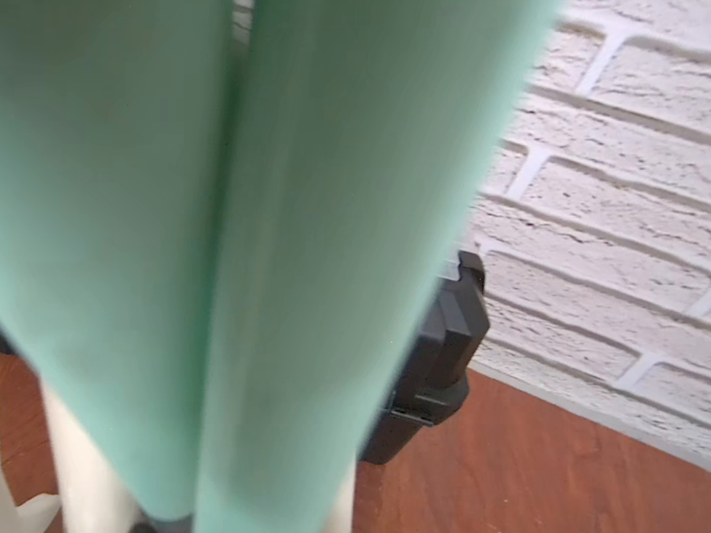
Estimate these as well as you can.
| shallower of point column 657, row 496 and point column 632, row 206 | point column 632, row 206 |
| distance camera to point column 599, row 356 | 548mm |
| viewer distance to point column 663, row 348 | 532mm |
